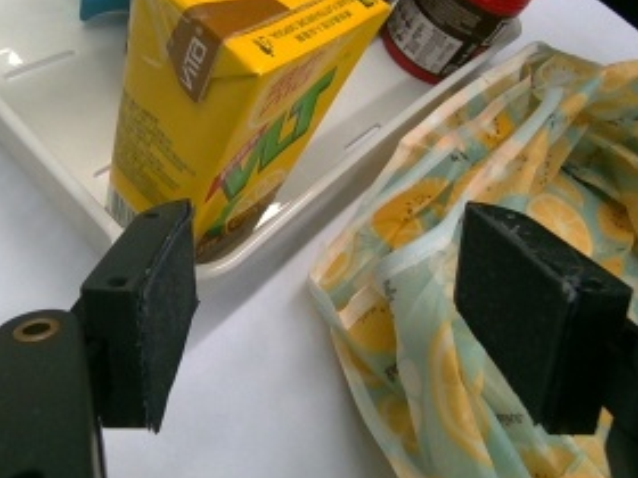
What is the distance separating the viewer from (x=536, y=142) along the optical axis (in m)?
0.20

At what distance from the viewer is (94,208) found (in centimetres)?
15.6

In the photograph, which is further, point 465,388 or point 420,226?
point 420,226

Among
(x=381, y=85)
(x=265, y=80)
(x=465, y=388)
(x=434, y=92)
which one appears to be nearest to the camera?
(x=265, y=80)

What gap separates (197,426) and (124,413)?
0.11 m

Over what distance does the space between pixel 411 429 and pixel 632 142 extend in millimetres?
234

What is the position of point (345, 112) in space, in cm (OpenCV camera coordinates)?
(1.4, -7.2, 28.2)

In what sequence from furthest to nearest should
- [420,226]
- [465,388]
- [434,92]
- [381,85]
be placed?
[381,85] → [434,92] → [420,226] → [465,388]

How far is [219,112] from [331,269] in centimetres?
9.3

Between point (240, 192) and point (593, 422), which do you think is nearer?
point (593, 422)

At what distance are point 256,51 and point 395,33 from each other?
0.22 meters

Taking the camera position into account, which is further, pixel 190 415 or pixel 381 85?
pixel 381 85

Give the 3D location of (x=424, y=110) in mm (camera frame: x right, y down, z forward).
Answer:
(53, -65, 253)

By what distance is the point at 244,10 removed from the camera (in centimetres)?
12.1

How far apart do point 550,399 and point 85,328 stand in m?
0.07

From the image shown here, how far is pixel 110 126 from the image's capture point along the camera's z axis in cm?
21.7

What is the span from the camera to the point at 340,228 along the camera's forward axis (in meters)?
0.24

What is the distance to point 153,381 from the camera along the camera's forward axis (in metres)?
0.07

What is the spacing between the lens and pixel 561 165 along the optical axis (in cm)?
33.8

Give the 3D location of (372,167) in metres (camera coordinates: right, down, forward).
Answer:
(0.027, -0.037, 0.255)

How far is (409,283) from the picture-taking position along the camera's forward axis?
0.17m

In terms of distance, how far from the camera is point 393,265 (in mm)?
171
